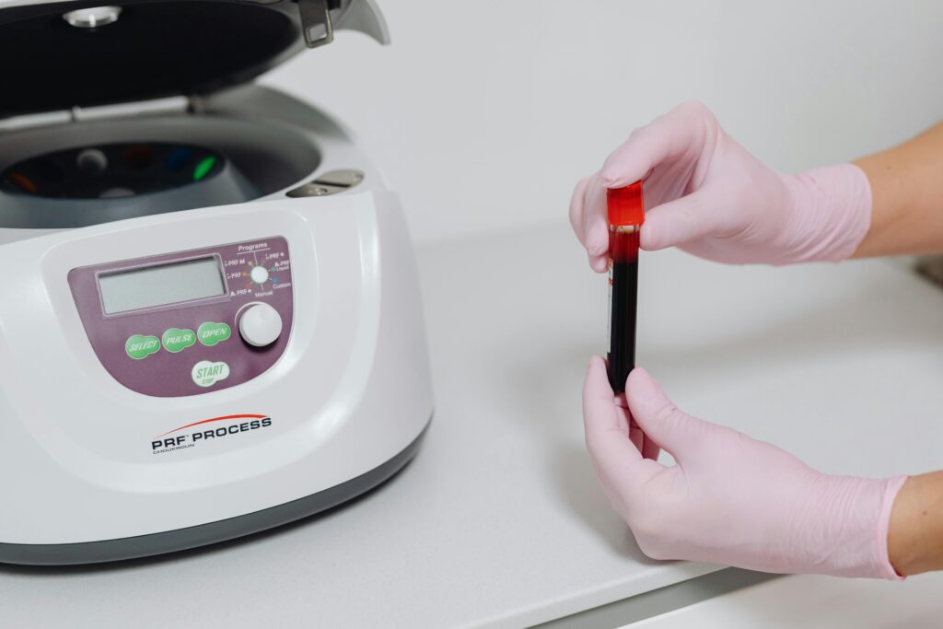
**Question:** is the blood collection tube thinner than 30 mm across
**Answer:** Yep.

**Question:** Estimate the distance between the camera and the pink latex glove at column 730, row 493.
**Answer:** Looks like 827 mm.

**Question:** Which of the lcd display screen and the centrifuge control panel is the physically bigger object?
**Answer:** In real life, the centrifuge control panel.

**Question:** Along its longest axis, how long is the blood collection tube?
**Answer:** 114 mm or so.

**Question:** Range to the lcd display screen?
**Answer:** The camera is 836 mm from the lcd display screen.

**Question:** What is the distance between the camera and the centrifuge control panel?
**Answer:** I'd estimate 839 mm.

